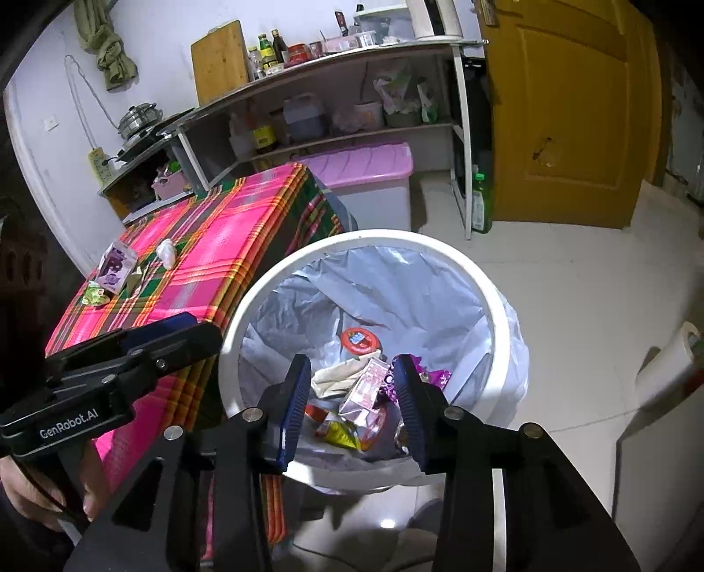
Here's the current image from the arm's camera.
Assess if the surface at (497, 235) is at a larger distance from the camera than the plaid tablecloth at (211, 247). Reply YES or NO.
YES
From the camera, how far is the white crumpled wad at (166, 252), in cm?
29.6 cm
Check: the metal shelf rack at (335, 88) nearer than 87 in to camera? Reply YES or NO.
YES
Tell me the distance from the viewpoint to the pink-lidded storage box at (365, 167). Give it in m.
0.831 m
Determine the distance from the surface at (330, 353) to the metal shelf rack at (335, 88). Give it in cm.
117.8 cm
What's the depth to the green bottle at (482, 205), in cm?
86.6 cm
